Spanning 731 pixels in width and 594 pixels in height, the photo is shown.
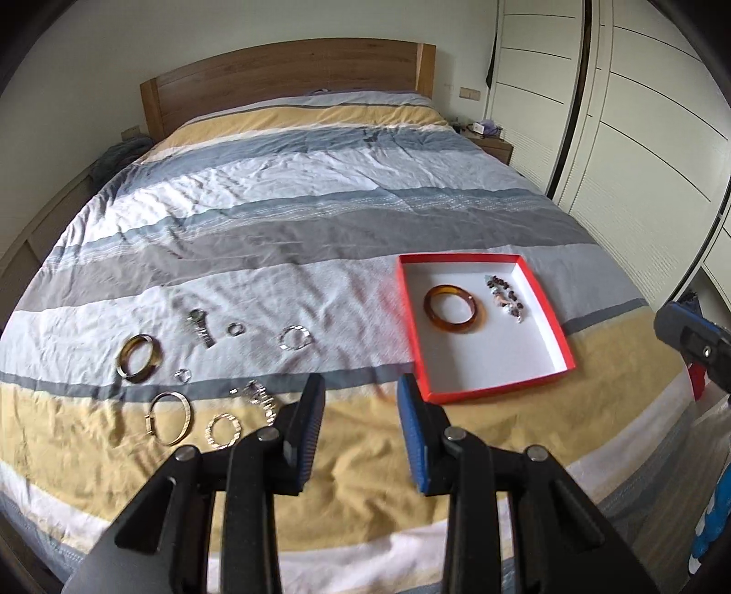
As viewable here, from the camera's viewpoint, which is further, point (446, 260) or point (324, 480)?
point (446, 260)

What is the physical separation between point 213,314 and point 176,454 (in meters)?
0.329

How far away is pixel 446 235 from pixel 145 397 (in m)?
0.536

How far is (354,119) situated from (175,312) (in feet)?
3.898

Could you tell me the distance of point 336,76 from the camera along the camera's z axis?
4.044 feet

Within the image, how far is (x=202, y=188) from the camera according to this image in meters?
0.638

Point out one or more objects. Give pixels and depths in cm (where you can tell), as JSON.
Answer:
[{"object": "silver link chain", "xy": [262, 396]}, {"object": "brown-and-gold bangle", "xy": [138, 359]}, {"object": "twisted silver bracelet", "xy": [296, 338]}, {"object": "red box", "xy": [558, 334], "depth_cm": 30.4}, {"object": "amber bangle", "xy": [455, 310]}, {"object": "bed", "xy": [320, 215], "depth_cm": 52.2}]

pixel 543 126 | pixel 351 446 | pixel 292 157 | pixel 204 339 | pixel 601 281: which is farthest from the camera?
pixel 543 126

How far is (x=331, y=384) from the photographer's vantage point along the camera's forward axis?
0.980ft

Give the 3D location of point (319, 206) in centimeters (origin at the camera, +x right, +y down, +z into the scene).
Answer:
(-8.9, -20.9, 55.0)

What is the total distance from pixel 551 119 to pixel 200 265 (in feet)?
5.796

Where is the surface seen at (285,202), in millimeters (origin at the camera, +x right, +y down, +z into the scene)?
(-165, -227, 562)

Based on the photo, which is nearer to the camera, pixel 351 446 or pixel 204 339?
pixel 351 446

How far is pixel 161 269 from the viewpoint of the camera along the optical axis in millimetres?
417

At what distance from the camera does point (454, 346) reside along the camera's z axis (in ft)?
1.097

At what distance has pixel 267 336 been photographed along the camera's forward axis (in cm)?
33.5

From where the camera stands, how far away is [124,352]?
29.3cm

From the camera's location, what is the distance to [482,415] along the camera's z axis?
0.265 meters
